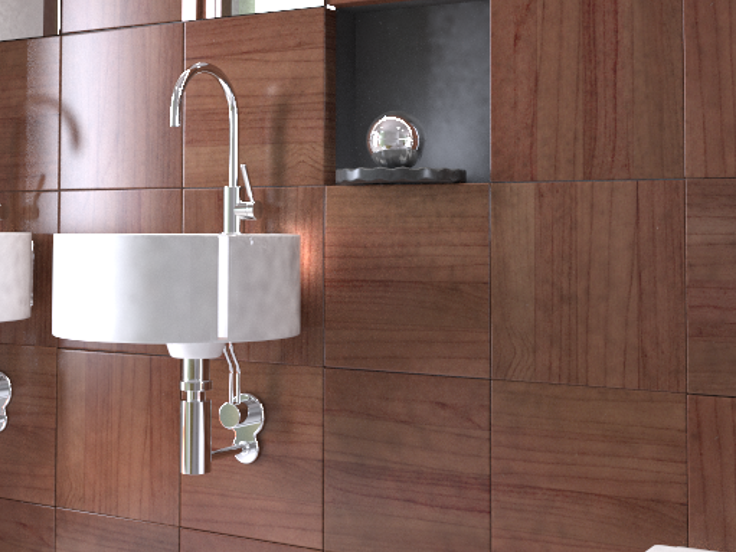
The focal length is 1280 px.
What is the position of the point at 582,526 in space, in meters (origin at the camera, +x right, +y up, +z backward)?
(0.33, -0.38, -2.03)

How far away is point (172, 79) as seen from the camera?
241 centimetres

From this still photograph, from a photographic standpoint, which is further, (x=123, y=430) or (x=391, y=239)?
(x=123, y=430)

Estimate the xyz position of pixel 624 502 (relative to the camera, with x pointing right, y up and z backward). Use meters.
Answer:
(0.39, -0.34, -2.00)

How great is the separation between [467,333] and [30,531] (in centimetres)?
107

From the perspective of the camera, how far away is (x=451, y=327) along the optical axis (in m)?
2.13

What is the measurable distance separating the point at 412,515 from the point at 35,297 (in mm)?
932

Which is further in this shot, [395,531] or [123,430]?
[123,430]

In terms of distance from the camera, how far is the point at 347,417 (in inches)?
87.9

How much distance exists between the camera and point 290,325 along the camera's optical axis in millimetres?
2081

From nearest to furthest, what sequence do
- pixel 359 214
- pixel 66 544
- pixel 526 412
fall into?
pixel 526 412
pixel 359 214
pixel 66 544

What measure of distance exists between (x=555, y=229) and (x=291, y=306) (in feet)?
1.44

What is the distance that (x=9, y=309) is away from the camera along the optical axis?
2389 mm

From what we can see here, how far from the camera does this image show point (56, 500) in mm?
2576

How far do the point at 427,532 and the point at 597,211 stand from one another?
1.99ft

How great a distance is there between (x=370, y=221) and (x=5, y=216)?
2.74 feet

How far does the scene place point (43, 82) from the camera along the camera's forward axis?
2572mm

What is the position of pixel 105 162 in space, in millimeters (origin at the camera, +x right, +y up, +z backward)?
(-518, 224, -2494)

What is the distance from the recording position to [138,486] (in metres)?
2.47

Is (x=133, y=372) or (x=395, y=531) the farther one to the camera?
(x=133, y=372)

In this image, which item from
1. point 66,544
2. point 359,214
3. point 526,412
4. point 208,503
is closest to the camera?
point 526,412

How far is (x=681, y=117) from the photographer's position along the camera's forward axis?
6.33ft

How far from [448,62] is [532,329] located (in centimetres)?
51
